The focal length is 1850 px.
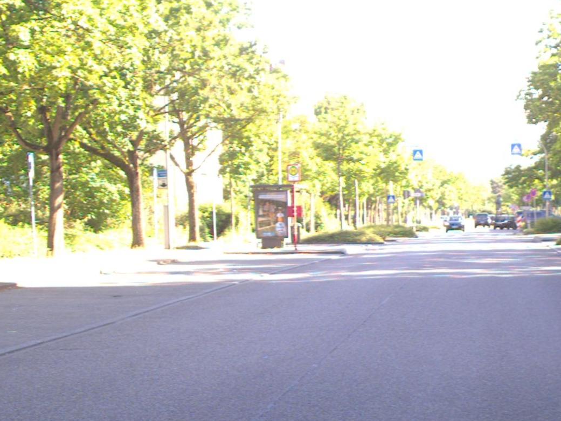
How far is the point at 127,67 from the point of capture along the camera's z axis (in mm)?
44497

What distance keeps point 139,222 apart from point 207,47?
29020 mm

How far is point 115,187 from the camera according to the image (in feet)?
241

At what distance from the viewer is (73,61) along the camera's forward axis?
42502mm

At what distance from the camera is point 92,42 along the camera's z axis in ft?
145

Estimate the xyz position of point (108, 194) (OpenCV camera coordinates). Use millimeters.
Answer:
(-7164, -651, 77172)

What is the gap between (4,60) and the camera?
4568 centimetres

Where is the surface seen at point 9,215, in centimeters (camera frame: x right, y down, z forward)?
(-870, 18, 5952)

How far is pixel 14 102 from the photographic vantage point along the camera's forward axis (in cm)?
4512

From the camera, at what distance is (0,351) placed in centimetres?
2046

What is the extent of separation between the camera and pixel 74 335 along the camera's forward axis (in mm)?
23184

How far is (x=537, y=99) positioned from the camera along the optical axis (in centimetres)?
7812

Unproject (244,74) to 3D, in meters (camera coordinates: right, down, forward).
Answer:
(-1.03, -3.85, 52.83)
